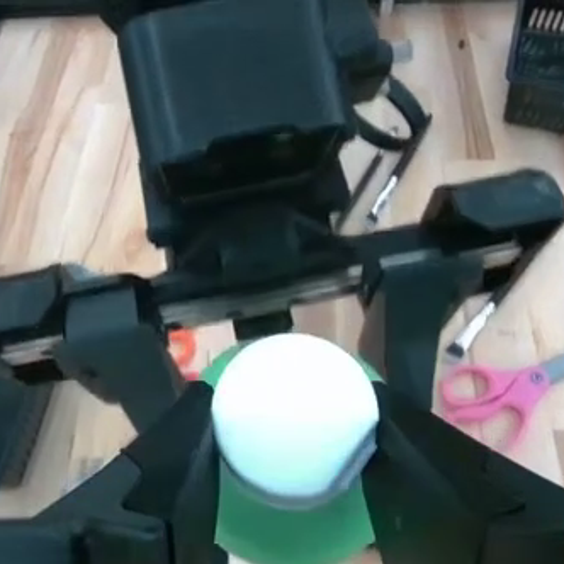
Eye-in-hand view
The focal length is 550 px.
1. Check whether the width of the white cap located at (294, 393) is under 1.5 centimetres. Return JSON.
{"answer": false}
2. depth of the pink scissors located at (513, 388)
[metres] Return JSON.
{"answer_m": 0.345}
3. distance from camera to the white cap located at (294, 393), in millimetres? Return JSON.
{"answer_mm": 85}
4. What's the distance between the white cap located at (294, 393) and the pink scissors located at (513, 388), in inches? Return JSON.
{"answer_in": 12.2}
